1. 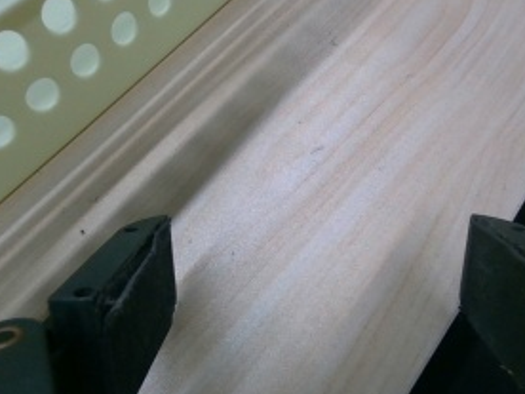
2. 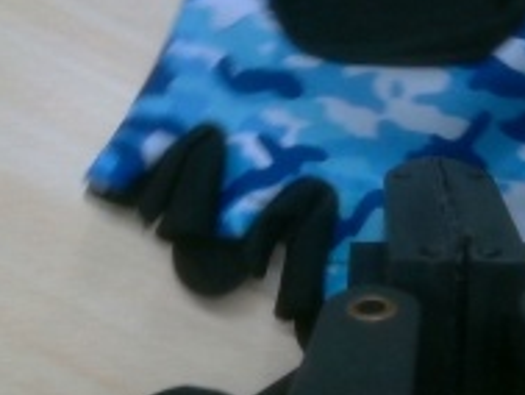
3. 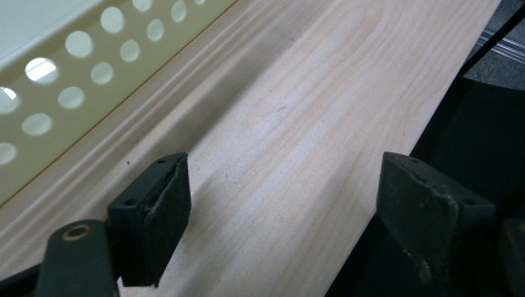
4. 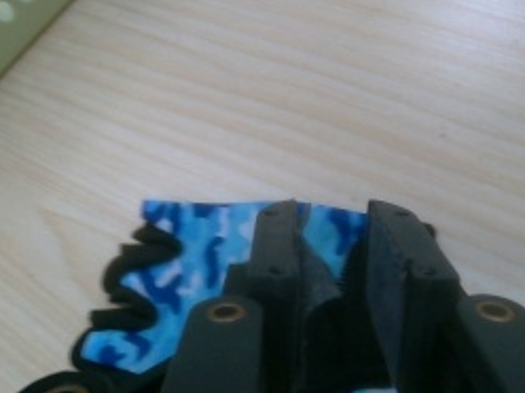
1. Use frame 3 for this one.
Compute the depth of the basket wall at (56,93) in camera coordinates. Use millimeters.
97
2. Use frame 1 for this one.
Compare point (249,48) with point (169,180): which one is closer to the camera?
point (169,180)
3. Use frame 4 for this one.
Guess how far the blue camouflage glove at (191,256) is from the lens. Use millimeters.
171
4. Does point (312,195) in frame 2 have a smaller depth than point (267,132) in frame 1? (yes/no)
yes
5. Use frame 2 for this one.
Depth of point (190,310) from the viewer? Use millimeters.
124
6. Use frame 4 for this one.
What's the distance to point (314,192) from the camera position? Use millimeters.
180
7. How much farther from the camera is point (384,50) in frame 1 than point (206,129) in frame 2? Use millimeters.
30
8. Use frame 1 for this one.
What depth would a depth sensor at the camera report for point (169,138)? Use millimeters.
134
